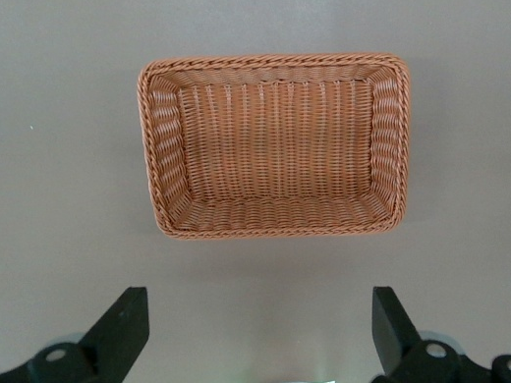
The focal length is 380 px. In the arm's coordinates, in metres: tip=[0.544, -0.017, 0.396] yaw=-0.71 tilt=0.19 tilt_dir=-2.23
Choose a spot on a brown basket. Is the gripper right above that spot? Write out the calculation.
Brown basket: at (265, 144)
Going straight down, the gripper lands at: (274, 120)
Offset right in the image ≈ -0.013 m
Offset up in the image ≈ -0.037 m
Image right, in the arm's axes = (cos(yaw), sin(yaw)) = (cos(-0.71), sin(-0.71)) = (0.758, -0.652)
Image up, in the arm's axes = (-sin(yaw), cos(yaw)) = (0.652, 0.758)
Move = offset right * image right + offset up * image up = -0.013 * (0.758, -0.652) + (-0.037) * (0.652, 0.758) = (-0.034, -0.020) m
New position = tip + move = (0.544, -0.017) + (-0.034, -0.020) = (0.510, -0.037) m
Distance to move = sqrt((-0.034)^2 + (-0.020)^2) = 0.039 m
Lined up (within 0.02 m)? 0.039 >= 0.02, so no
